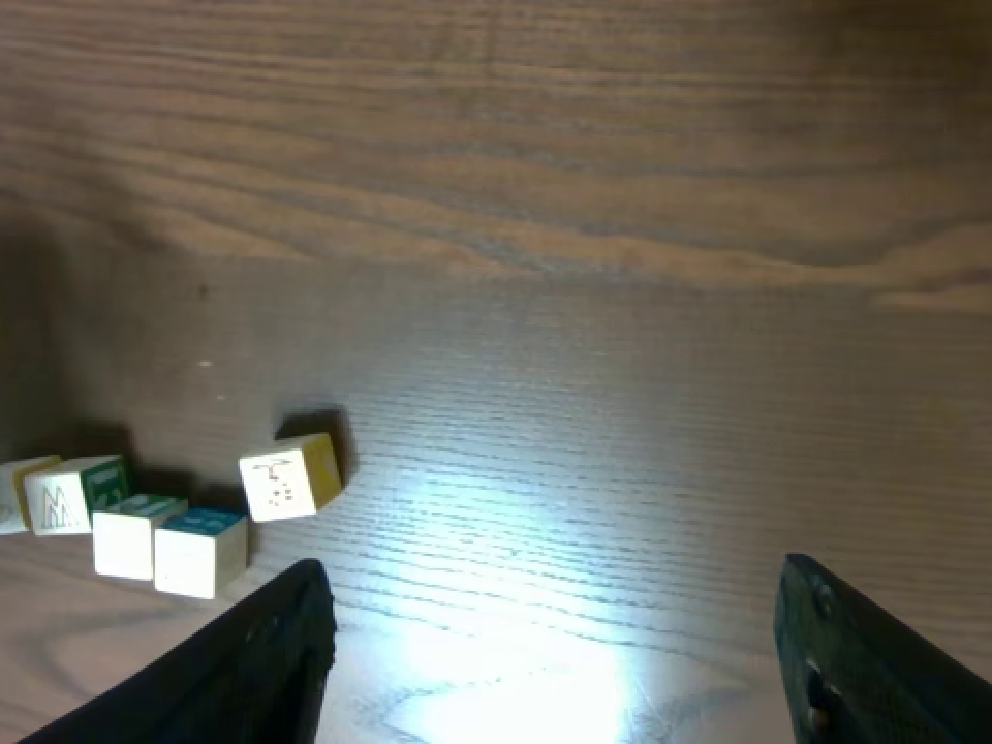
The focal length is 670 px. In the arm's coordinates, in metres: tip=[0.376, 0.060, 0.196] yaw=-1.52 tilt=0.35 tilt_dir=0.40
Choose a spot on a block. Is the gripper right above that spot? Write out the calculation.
Block: at (201, 538)
Going straight down, the gripper lands at: (601, 402)
Error right in the image ≈ -0.177 m
Error up in the image ≈ -0.062 m
Image right, in the arm's axes = (cos(yaw), sin(yaw)) = (cos(-1.52), sin(-1.52)) = (0.051, -0.999)
Image up, in the arm's axes = (-sin(yaw), cos(yaw)) = (0.999, 0.051)
Move = error right × image right + error up × image up = -0.177 × (0.051, -0.999) + (-0.062) × (0.999, 0.051) = (-0.071, 0.174) m
New position = tip + move = (0.376, 0.060) + (-0.071, 0.174) = (0.305, 0.234) m
Distance to move = √((-0.071)² + 0.174²) = 0.188 m
Lined up (within 0.02 m)? 0.188 ≥ 0.02, so no
